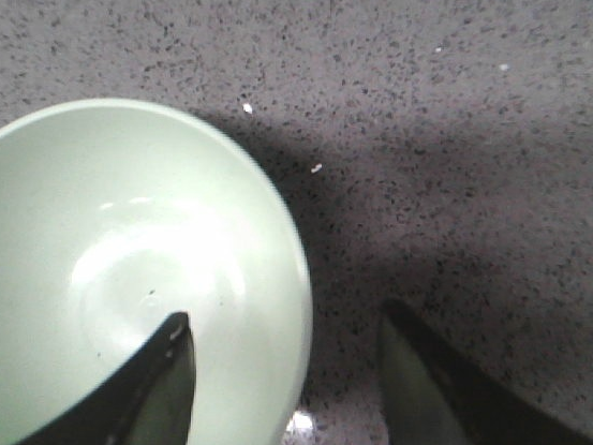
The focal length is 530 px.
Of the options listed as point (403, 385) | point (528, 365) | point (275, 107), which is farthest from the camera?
point (275, 107)

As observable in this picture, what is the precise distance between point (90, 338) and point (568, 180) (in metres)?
0.20

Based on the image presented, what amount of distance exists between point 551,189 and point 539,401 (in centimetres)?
7.9

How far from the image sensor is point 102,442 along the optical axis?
0.07m

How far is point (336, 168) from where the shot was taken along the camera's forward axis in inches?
8.54

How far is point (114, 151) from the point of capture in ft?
0.63

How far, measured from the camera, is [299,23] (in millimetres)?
228

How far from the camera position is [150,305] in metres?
0.22

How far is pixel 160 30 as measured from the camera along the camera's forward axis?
232mm

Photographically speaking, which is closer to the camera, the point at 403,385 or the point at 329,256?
the point at 403,385

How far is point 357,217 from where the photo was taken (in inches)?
8.41

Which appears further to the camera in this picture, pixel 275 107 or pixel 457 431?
pixel 275 107

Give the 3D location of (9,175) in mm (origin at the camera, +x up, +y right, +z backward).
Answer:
(16, -100, -182)

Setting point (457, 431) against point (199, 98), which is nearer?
point (457, 431)

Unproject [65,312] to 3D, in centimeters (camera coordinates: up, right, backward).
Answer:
(-3.7, -9.4, -21.6)

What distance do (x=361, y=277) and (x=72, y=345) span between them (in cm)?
12.0

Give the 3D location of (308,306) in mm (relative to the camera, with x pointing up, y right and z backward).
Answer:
(-25, 3, -156)

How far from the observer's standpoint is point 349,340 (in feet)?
0.68

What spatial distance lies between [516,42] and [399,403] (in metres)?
0.18

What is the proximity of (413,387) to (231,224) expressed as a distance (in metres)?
0.13

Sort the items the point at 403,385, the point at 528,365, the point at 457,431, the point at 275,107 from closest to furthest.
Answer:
the point at 457,431 < the point at 403,385 < the point at 528,365 < the point at 275,107

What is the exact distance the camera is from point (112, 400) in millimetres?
79

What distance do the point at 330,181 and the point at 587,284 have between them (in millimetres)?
103
